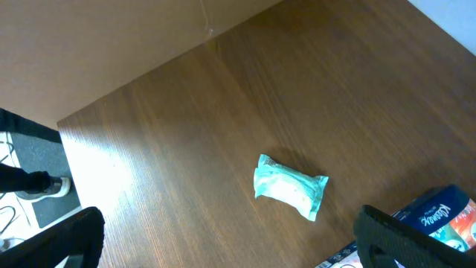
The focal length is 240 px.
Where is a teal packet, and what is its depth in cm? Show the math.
Pixel: (283, 184)
Edges: (253, 175), (321, 199)
Apparent size = sqrt((321 - 253)^2 + (199 - 175)^2) = 72 px
Physical size ≈ 11.4 cm
Distance = focal length * physical size / apparent size = 240 * 11.4 / 72 = 38.0 cm
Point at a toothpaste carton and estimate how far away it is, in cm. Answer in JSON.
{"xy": [440, 213], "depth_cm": 33.2}
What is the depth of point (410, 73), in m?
0.47
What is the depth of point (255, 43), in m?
0.54
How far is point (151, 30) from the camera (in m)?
0.45
